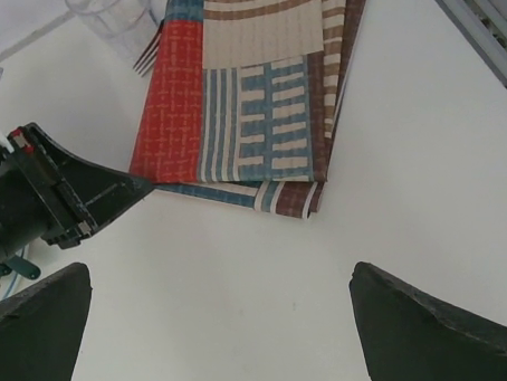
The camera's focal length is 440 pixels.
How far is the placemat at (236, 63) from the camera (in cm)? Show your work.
True span ≈ 19.3 cm
Edges: (160, 46), (341, 87)
Span in pixels = √((341 - 160)² + (87 - 46)²) = 186 px
Depth = focal length · true span / span in pixels = 440 · 19.3 / 186 = 45.7 cm
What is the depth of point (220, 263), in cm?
39.8
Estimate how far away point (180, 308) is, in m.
0.397
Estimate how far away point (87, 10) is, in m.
0.445
